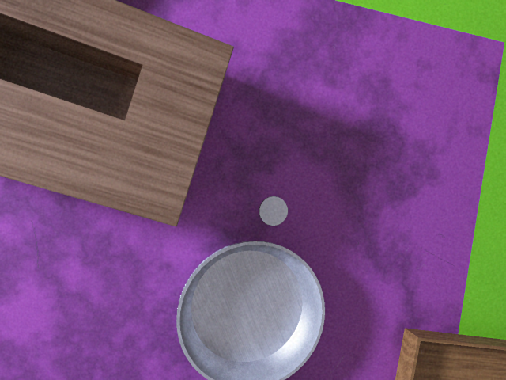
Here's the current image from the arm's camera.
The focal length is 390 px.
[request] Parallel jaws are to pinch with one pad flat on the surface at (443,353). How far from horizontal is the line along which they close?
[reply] About 90 deg.
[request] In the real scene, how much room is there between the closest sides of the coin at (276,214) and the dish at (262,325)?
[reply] About 1.6 centimeters.
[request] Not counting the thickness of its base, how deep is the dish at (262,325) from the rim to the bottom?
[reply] About 1.9 centimeters.
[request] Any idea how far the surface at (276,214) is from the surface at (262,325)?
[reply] About 8.2 centimeters.
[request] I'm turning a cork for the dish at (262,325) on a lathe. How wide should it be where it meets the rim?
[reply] About 9.7 centimeters.
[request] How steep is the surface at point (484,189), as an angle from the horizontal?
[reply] About 1 deg.
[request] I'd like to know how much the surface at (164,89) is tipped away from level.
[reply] About 0 deg.
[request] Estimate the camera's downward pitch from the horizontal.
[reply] About 79 deg.
